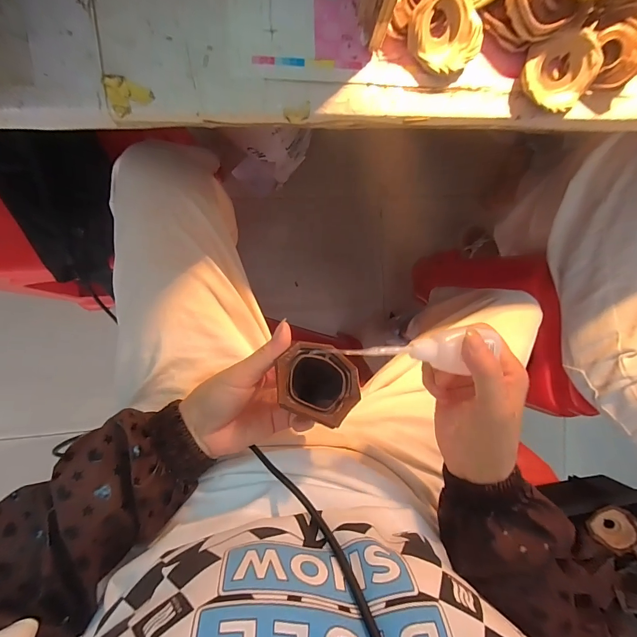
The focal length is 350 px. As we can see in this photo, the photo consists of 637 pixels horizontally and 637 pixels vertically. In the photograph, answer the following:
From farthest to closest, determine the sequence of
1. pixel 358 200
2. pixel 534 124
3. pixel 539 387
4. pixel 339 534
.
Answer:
pixel 358 200 > pixel 539 387 > pixel 534 124 > pixel 339 534

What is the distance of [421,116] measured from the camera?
0.250m

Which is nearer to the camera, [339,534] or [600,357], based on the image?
[339,534]

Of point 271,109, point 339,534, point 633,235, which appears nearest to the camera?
point 339,534

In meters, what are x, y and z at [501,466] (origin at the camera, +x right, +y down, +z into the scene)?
(0.131, 0.105, 0.247)

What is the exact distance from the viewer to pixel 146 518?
10.05 inches

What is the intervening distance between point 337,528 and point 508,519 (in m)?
0.132

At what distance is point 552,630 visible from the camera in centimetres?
24.7

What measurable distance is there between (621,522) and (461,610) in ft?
1.849

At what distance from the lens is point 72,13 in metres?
0.209

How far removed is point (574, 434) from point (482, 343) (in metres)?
1.080

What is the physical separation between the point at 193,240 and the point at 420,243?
839mm

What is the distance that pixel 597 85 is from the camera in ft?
0.839

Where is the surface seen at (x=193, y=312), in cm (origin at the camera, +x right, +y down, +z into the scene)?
(-11.6, -0.6, 32.1)

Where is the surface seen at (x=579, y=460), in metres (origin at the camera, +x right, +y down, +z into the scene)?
(0.781, 0.425, 1.035)

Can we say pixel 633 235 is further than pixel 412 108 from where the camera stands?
Yes

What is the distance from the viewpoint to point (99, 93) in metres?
0.217

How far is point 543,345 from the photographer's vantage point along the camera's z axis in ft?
2.087

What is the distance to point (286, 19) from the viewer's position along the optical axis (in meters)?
0.228

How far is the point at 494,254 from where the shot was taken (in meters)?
0.818

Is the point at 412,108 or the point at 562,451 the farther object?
the point at 562,451

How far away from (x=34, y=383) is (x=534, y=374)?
1237 mm

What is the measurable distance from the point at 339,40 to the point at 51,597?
0.414m
